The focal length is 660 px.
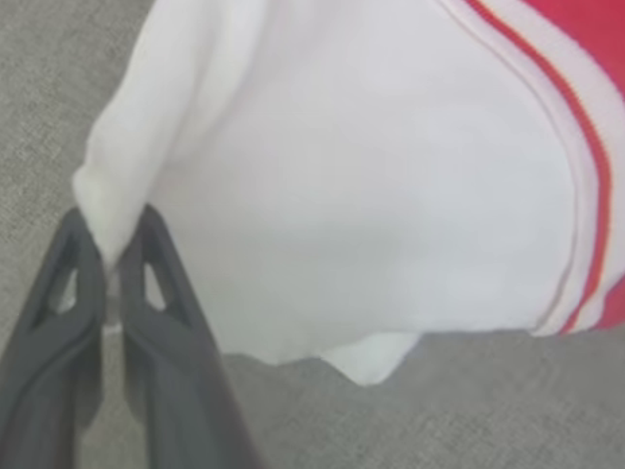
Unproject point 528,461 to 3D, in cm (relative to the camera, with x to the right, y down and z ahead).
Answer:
(6.0, 6.5, 21.5)

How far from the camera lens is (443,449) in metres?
0.213

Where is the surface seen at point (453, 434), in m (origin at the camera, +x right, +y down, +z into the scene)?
(0.039, 0.058, 0.213)

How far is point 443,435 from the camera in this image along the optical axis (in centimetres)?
21.3

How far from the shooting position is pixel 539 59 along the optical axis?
16.0 centimetres

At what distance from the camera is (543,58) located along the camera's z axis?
16.0 centimetres

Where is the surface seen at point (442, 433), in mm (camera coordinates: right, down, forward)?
(36, 58, 213)

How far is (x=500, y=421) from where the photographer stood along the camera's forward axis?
0.215m

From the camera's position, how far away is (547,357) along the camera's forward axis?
0.718ft

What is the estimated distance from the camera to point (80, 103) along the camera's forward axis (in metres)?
0.221

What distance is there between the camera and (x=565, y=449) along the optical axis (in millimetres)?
217

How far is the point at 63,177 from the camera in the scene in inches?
8.54
